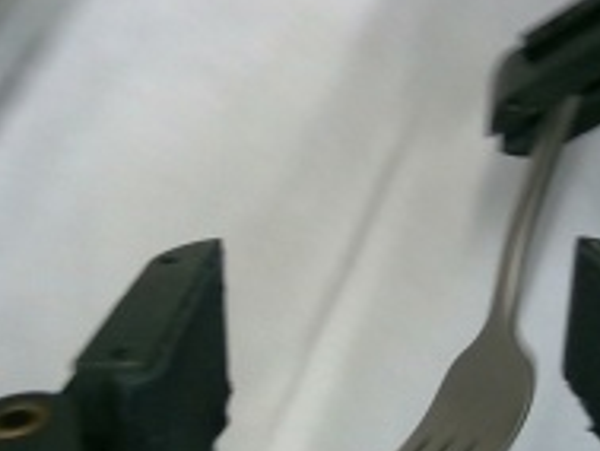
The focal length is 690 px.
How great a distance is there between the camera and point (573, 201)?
20.9 centimetres

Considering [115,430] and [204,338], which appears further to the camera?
[204,338]

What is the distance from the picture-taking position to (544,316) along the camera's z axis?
0.20 meters

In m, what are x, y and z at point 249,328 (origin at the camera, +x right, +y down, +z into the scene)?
(-0.014, 0.029, 0.193)

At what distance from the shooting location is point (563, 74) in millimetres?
161

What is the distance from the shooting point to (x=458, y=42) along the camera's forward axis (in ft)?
0.74

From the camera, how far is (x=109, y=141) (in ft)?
0.68

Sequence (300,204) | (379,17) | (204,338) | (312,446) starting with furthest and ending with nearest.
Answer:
1. (379,17)
2. (300,204)
3. (312,446)
4. (204,338)

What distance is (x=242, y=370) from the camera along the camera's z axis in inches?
7.46

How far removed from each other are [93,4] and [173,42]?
0.03m

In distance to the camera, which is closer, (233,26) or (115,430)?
(115,430)

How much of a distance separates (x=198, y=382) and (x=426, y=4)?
18.1 centimetres

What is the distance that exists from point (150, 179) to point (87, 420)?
143 mm

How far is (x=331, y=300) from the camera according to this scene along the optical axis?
7.73 inches

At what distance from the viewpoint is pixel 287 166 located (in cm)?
20.8

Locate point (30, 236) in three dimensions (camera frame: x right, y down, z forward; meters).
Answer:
(-0.076, 0.003, 0.198)

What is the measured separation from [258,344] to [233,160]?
0.06 metres

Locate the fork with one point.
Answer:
(480, 398)
